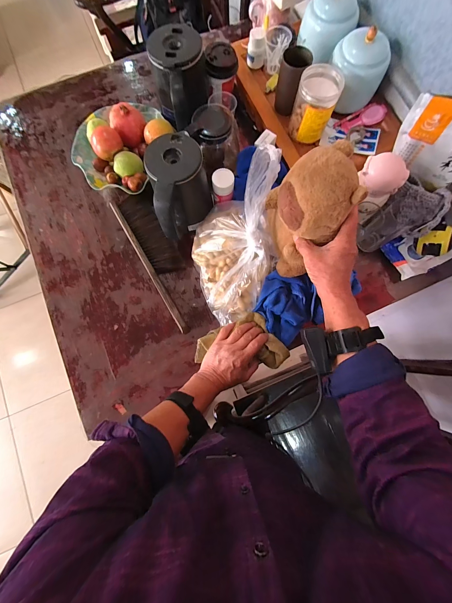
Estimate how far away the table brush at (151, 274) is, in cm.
56.2
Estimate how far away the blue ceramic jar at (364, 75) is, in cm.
51.5
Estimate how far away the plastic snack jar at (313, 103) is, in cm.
51.3
